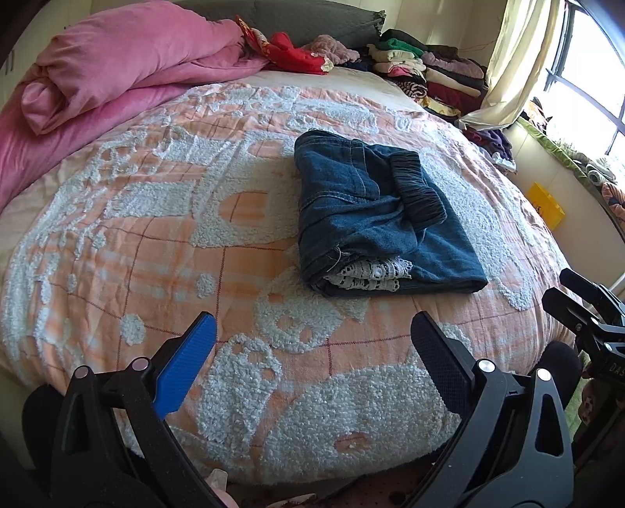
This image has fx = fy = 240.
In the actual world, the point at x=169, y=213 is how far from the point at x=287, y=115? No need to be exact.
Answer: 11 in.
In the actual world, the point at x=243, y=412 is how far from the orange-and-white bedspread at x=164, y=242? No need to be exact.
Answer: 6 in.
In the actual world, the point at x=294, y=225 is how far from the point at x=239, y=403? No need to be exact.
Answer: 6 in.
